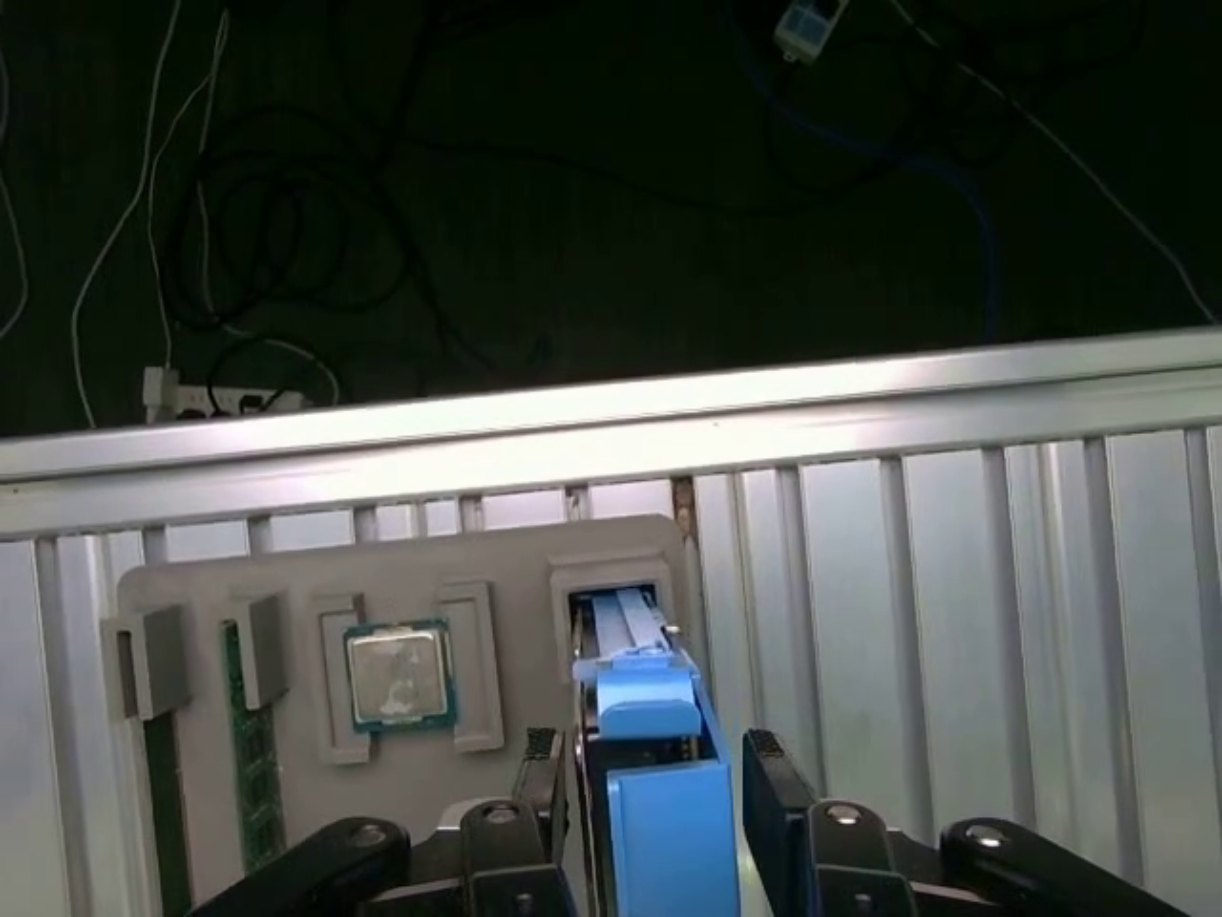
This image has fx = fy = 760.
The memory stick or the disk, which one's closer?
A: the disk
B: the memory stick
A
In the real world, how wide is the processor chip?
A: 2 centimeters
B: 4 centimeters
B
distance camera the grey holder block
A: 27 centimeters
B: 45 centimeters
A
